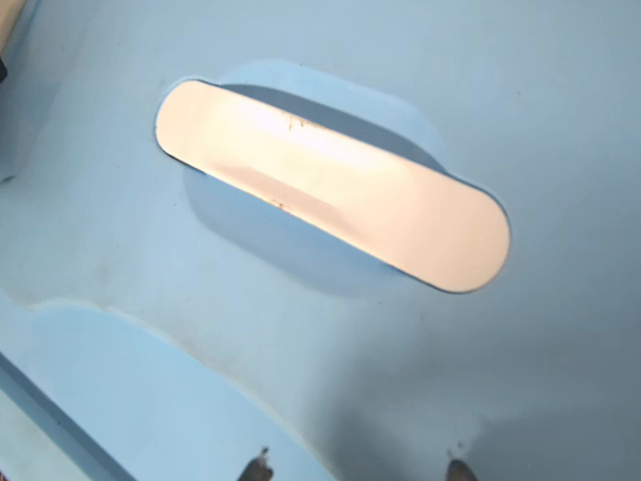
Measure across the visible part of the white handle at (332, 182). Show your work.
Actual size ≈ 2.5 cm
Edge pixels: (313, 226), (353, 138)
Apparent size = √((353 - 313)² + (226 - 138)²) = 97 px
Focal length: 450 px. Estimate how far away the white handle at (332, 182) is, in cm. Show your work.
Depth = focal length · actual size / apparent size = 450 · 2.5 / 97 = 11.6 cm
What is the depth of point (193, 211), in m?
0.134
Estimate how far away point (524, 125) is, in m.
0.104
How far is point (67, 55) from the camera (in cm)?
16.5
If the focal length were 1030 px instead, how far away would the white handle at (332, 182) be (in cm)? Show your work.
Depth = focal length · actual size / apparent size = 1030 · 2.5 / 97 = 26.5 cm
